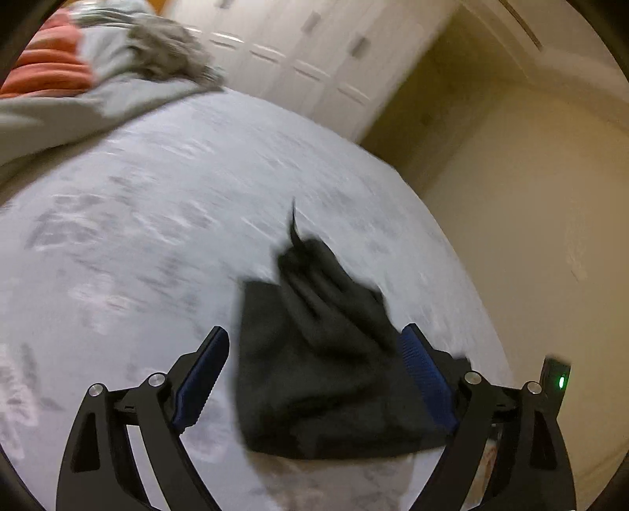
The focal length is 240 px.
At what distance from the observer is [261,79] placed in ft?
4.908

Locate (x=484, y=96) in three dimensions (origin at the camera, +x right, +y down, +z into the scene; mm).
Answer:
(2032, -2028, 1875)

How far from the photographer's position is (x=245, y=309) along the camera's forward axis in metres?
0.256

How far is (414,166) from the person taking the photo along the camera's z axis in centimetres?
288.1

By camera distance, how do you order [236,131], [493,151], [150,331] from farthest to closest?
1. [493,151]
2. [236,131]
3. [150,331]

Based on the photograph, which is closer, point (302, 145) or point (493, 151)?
point (302, 145)

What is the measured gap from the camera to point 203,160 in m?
0.438

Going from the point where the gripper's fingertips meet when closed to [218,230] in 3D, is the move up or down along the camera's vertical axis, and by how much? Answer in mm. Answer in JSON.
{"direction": "up", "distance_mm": 84}

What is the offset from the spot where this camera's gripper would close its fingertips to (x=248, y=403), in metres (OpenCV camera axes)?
(-0.058, 0.084, 0.047)

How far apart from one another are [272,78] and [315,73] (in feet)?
1.117

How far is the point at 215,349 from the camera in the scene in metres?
0.097

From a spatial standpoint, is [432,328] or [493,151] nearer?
[432,328]

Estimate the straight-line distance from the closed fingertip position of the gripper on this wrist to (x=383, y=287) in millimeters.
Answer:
328

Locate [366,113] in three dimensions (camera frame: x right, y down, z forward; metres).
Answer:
(0.421, -1.253, 1.711)

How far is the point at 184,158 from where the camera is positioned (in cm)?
40.9

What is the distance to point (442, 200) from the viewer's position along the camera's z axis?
2.288 m

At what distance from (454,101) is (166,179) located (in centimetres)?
359.7

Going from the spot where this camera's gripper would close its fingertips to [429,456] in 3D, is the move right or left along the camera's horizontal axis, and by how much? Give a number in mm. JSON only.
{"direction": "right", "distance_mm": 152}

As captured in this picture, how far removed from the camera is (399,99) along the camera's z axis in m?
3.022

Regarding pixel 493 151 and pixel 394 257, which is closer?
pixel 394 257

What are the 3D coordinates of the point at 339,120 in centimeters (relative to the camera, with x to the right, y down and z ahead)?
(19.3, -119.2, 176.1)

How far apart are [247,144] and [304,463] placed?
686 mm

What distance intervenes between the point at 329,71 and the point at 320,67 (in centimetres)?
7.8

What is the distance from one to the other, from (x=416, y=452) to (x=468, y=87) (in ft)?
12.356

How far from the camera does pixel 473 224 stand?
1.828m

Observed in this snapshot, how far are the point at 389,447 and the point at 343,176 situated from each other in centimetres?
75.2

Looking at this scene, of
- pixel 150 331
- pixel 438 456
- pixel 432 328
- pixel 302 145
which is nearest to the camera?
pixel 150 331
